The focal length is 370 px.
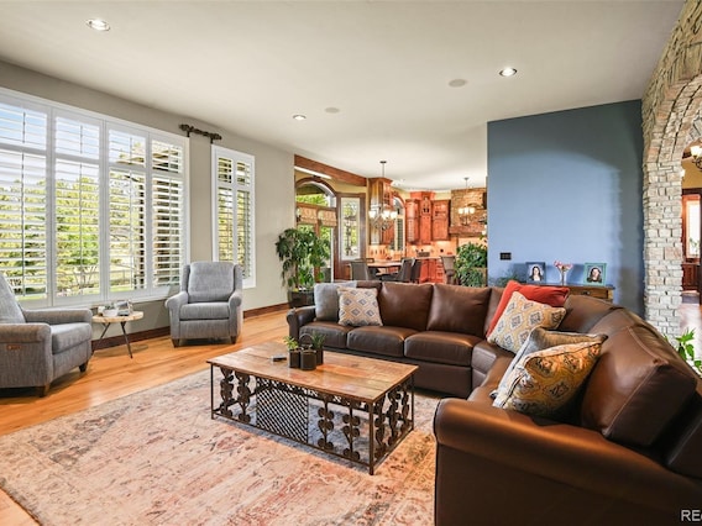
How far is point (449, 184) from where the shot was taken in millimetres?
10696

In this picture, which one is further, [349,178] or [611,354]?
[349,178]

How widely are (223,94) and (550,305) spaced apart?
14.1 feet

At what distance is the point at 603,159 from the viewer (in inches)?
188

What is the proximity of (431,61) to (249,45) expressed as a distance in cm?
175

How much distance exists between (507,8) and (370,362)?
289 cm

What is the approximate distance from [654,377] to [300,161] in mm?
7290

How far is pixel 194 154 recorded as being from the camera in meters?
5.68

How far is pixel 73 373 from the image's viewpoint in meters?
3.81

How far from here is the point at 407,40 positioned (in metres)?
3.33

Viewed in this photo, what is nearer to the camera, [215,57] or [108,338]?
[215,57]

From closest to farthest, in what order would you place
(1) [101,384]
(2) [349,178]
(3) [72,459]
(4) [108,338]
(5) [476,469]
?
(5) [476,469], (3) [72,459], (1) [101,384], (4) [108,338], (2) [349,178]

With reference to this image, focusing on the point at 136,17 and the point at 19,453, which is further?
the point at 136,17

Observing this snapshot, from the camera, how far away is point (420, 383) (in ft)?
10.2

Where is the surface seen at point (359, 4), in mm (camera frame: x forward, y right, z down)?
(2853, 66, -1972)

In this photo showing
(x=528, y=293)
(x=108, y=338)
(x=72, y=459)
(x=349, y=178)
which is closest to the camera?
(x=72, y=459)

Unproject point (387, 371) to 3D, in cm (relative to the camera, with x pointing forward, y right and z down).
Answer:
(243, 24, 70)

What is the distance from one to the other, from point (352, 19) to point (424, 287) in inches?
95.7

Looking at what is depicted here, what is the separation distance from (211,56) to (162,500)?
367 cm

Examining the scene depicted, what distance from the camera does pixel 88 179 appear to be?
454cm

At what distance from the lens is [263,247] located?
6891 mm

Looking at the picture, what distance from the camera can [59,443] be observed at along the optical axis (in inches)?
95.7

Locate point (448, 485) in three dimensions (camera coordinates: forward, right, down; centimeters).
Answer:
(144, 38, 87)
